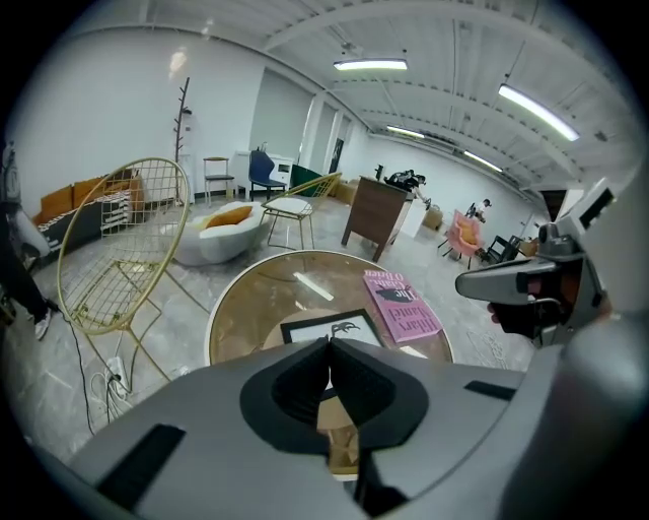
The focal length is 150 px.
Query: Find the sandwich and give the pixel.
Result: I can't find the sandwich in this picture.
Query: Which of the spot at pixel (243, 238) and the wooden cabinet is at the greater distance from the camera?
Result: My answer is the wooden cabinet.
